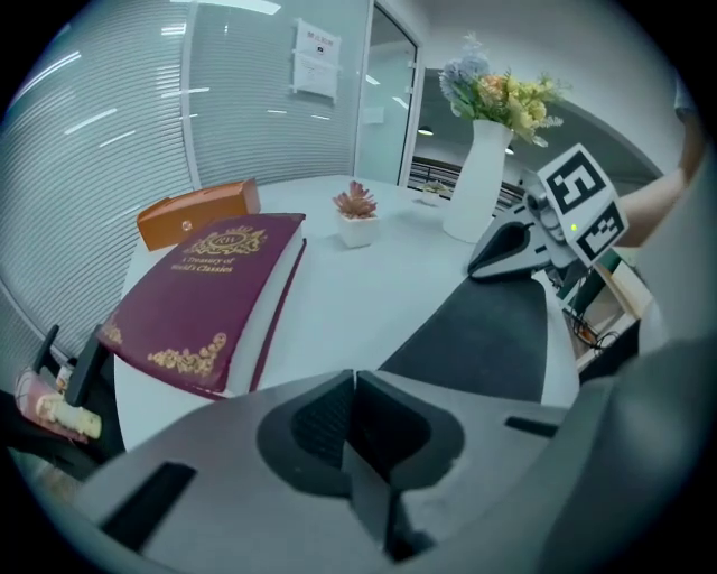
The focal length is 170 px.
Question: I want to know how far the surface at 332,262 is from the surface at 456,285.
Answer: Just about 0.164 m.

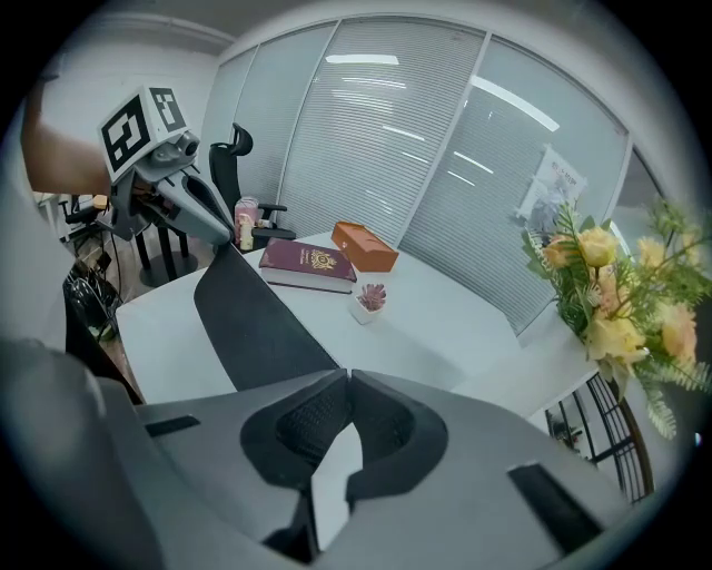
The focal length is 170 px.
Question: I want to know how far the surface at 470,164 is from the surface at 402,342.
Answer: Just about 1.032 m.

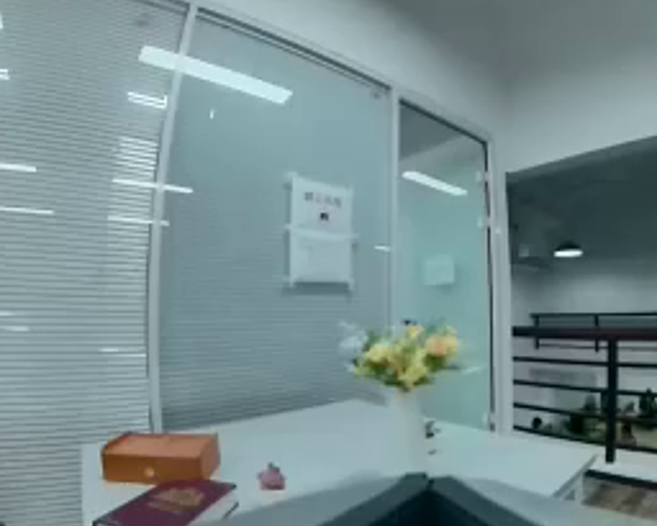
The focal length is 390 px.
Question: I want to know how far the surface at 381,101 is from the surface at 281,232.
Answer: Just about 0.983 m.

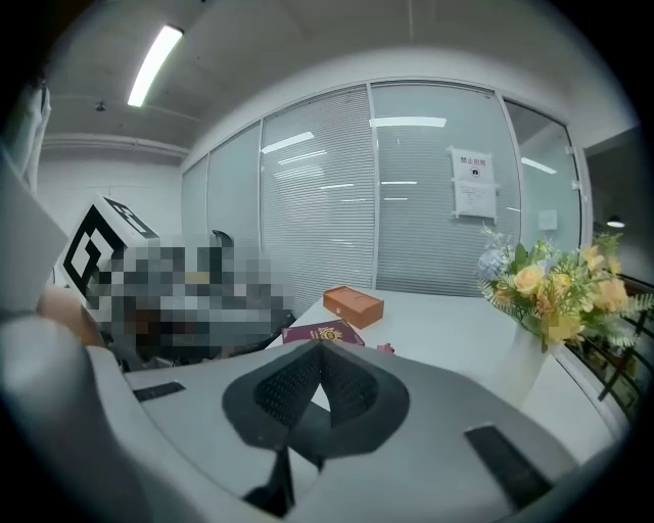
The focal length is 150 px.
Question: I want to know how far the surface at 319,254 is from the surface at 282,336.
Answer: Just about 0.874 m.

